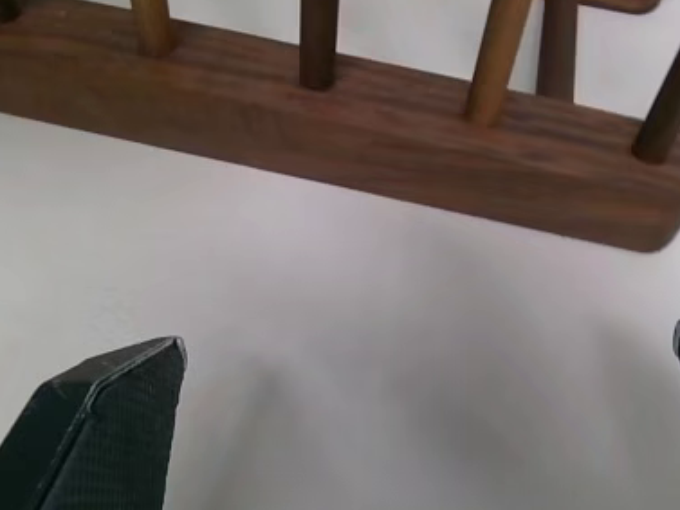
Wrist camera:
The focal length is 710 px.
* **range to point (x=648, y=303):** 14.1 cm
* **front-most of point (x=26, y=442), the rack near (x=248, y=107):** Point (x=26, y=442)
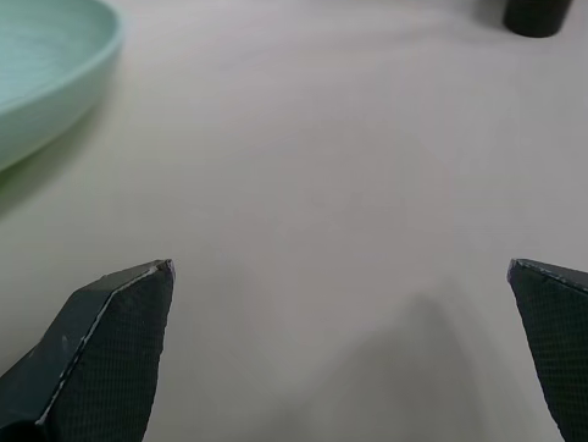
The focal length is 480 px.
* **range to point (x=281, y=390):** 9.9 cm
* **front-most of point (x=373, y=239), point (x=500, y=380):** Point (x=500, y=380)
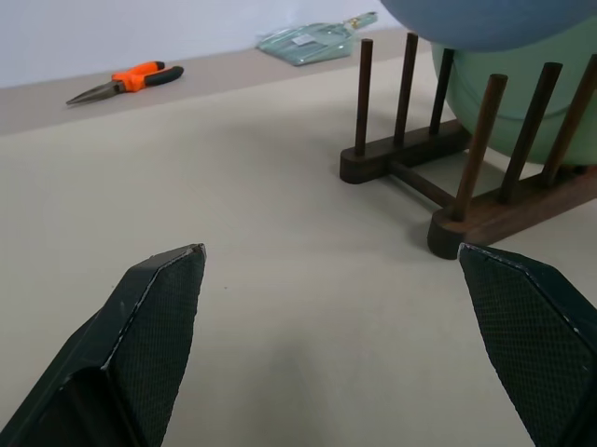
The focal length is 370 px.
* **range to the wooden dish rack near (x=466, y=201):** 19.0 cm
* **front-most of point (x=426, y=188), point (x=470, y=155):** Point (x=470, y=155)
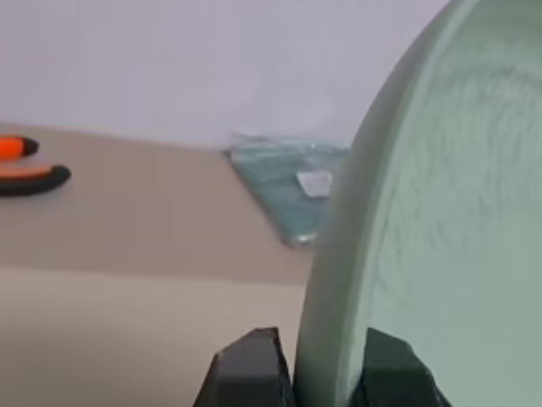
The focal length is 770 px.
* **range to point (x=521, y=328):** 15.9 cm
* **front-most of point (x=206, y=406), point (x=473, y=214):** Point (x=206, y=406)
